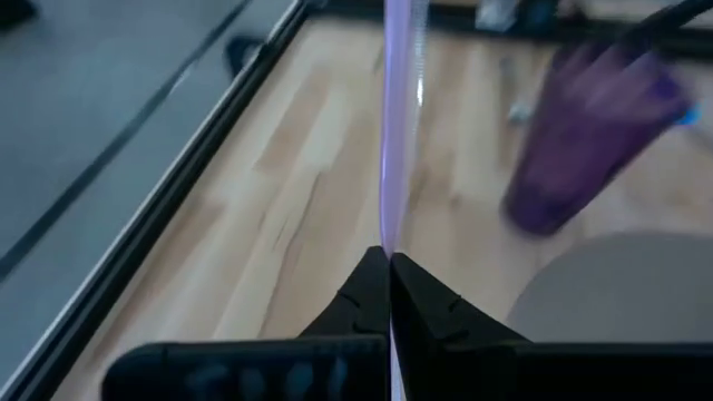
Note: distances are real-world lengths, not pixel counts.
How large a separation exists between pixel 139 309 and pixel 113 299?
0.03 metres

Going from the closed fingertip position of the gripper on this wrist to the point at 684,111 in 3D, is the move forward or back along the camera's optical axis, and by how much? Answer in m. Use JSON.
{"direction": "forward", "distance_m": 0.110}

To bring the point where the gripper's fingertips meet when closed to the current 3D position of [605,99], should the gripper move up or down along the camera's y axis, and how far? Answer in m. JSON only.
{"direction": "up", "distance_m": 0.085}

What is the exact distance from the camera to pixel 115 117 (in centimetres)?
178.9

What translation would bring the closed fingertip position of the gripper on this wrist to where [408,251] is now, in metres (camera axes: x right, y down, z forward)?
(0.036, 0.026, 0.231)

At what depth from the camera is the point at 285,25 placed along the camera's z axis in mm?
564

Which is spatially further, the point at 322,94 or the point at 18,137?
the point at 18,137

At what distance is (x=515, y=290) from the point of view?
31.6 centimetres

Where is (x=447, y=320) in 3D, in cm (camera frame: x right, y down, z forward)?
(1.6, 2.1, 6.5)

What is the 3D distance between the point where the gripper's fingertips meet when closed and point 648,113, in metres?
0.21

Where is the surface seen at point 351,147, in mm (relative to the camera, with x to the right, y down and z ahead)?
(-10, -66, 424)

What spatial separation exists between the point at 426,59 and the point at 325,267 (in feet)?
1.18

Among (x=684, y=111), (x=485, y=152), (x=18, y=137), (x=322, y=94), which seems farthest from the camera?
(x=18, y=137)

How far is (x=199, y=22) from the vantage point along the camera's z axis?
7.448 ft

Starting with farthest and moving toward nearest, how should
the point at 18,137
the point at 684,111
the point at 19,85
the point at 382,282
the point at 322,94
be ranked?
1. the point at 19,85
2. the point at 18,137
3. the point at 322,94
4. the point at 684,111
5. the point at 382,282

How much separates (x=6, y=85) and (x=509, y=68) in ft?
8.62

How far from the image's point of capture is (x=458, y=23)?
563 mm

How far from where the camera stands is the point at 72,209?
1489 mm

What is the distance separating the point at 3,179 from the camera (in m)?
1.57

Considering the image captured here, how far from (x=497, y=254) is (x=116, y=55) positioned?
8.313ft

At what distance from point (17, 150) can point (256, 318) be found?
207.3 cm

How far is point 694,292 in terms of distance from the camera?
31.0cm

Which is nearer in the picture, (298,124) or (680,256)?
(680,256)

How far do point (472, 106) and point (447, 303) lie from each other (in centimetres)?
44.0

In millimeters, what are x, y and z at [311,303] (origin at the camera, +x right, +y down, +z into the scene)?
(-42, 86, 311)

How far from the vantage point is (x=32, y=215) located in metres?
1.46

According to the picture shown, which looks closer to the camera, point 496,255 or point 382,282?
point 382,282
